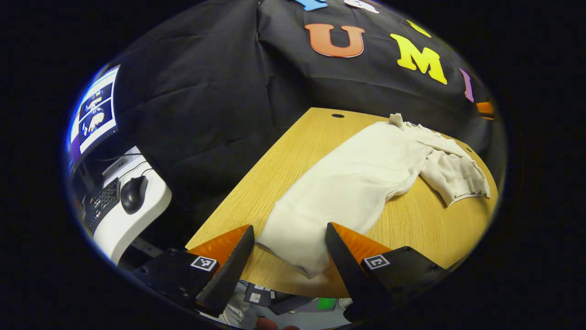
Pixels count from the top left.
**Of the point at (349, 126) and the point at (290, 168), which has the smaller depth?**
The point at (290, 168).

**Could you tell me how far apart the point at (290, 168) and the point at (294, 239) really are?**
14.0 cm.

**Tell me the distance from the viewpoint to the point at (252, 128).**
69.4 cm.

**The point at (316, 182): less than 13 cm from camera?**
No.

